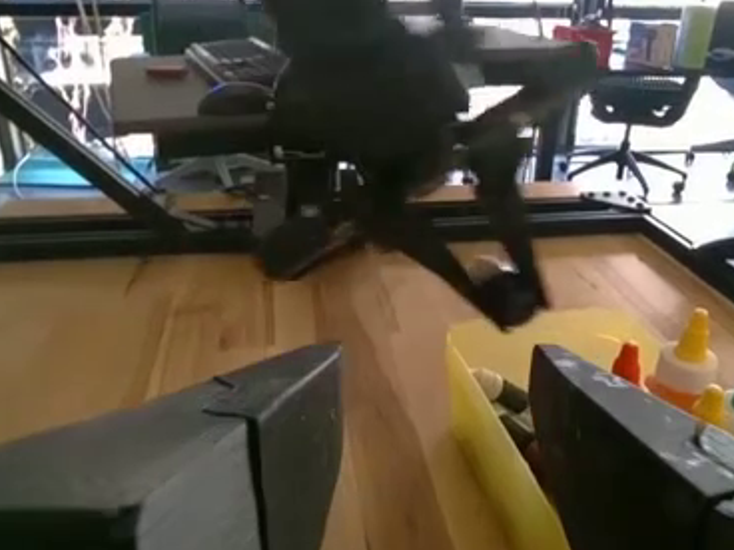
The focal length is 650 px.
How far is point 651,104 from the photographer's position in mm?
2972

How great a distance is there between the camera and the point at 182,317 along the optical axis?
21.24 inches

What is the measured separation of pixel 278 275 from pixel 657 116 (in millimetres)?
3147

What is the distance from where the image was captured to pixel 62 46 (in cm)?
329.1

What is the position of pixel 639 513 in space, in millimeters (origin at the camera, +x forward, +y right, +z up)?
(71, 30, -26)

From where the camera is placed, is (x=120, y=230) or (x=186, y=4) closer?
(x=120, y=230)

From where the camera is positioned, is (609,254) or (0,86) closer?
(0,86)

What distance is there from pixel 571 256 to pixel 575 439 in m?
0.600

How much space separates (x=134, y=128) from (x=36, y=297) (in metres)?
0.401

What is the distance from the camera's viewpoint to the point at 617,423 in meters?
0.075

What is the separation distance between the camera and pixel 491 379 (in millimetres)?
413

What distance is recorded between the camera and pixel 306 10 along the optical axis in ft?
0.869

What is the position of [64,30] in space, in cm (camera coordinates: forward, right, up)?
(326.1, -152.9, 123.9)

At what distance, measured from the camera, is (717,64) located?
2294mm

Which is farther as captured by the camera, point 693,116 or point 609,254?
point 693,116

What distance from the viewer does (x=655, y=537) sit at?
67 mm

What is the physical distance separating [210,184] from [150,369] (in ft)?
1.440

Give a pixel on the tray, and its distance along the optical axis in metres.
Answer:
[503,467], 0.322 metres
